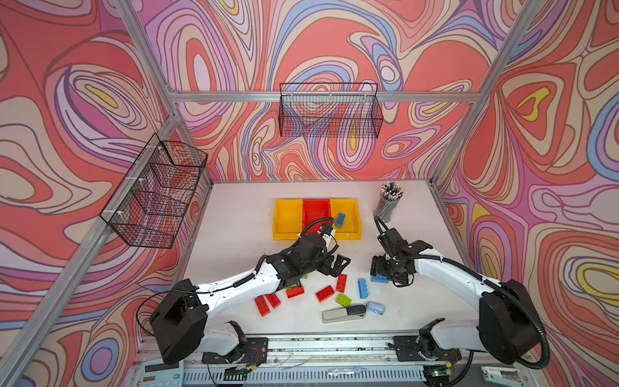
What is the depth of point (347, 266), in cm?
76.5
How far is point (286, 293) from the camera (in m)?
0.842
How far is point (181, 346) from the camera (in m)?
0.404
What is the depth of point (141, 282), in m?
0.778
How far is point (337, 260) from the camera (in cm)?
71.9
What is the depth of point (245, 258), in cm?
57.9
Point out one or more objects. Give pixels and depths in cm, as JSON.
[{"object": "grey black stapler", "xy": [349, 312], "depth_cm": 77.5}]
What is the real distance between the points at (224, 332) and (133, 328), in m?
0.374
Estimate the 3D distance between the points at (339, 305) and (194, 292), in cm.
53.7
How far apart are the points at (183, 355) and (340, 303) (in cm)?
52.4
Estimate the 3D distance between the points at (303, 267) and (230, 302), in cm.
21.2
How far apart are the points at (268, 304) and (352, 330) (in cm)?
30.2
